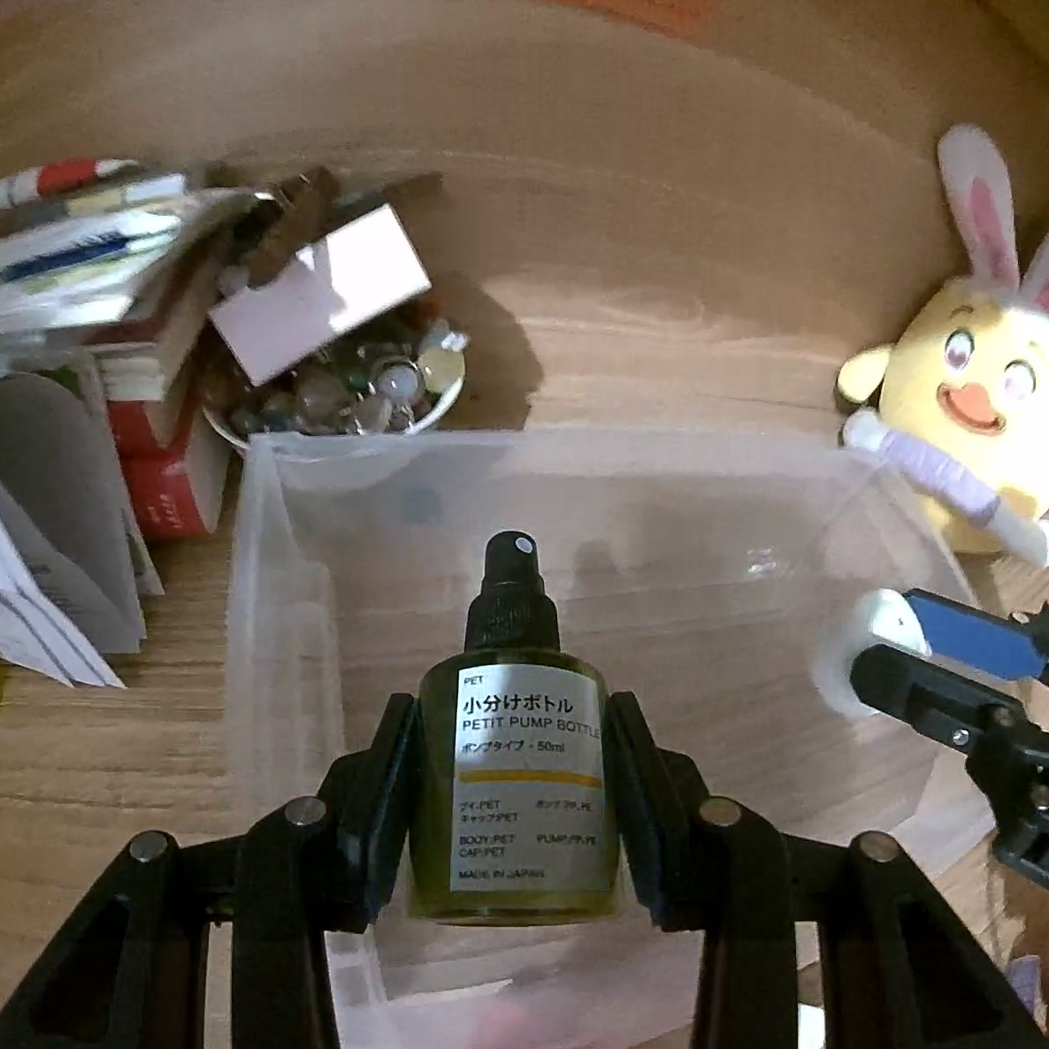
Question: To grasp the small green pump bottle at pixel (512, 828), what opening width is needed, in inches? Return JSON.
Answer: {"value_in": 1.3}

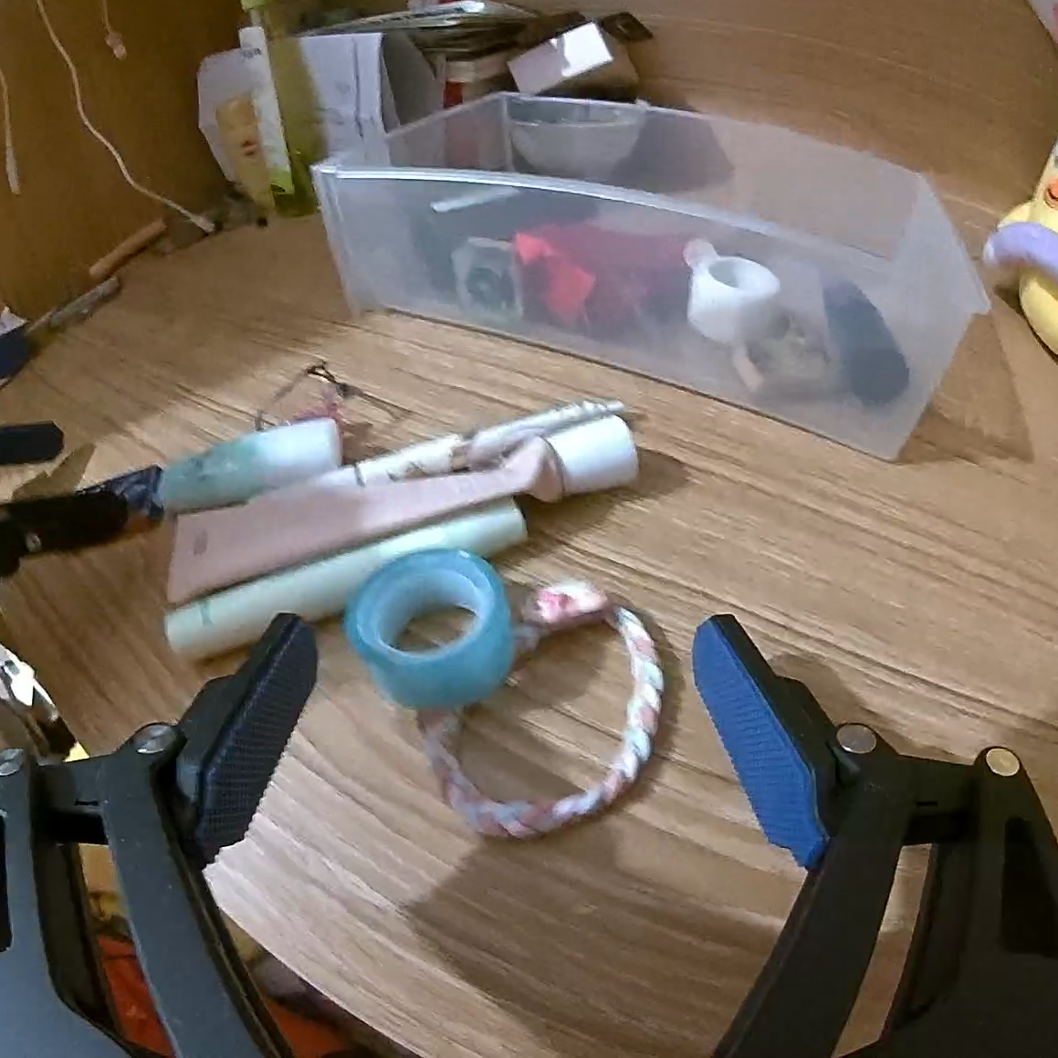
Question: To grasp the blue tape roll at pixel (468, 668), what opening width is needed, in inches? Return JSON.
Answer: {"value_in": 1.5}

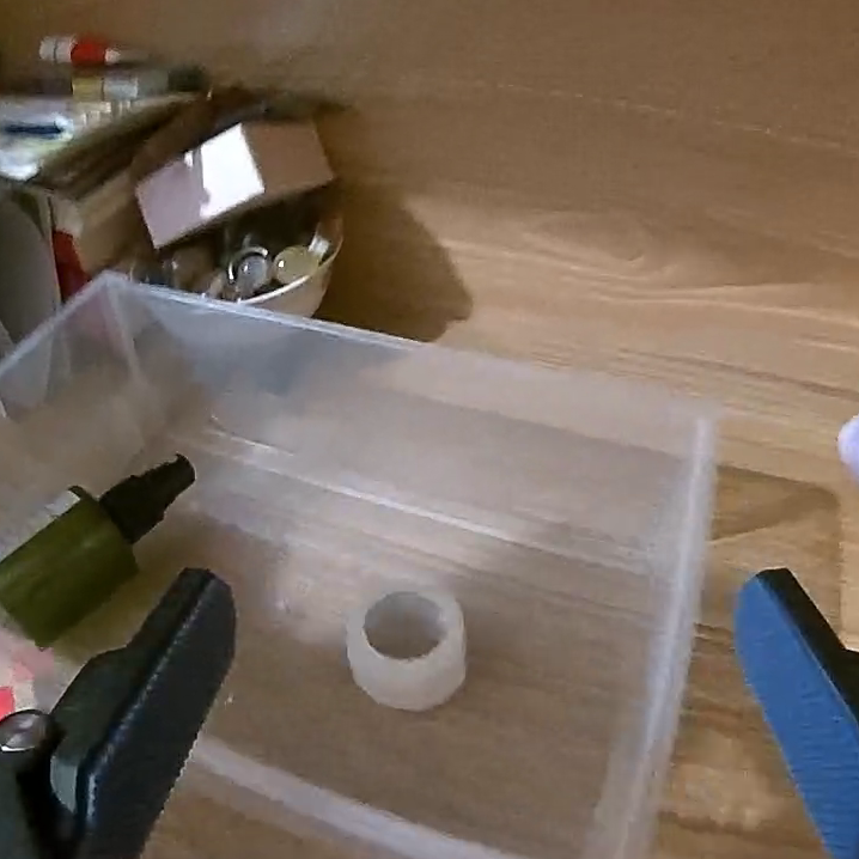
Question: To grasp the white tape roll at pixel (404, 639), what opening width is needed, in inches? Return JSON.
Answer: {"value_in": 1.4}

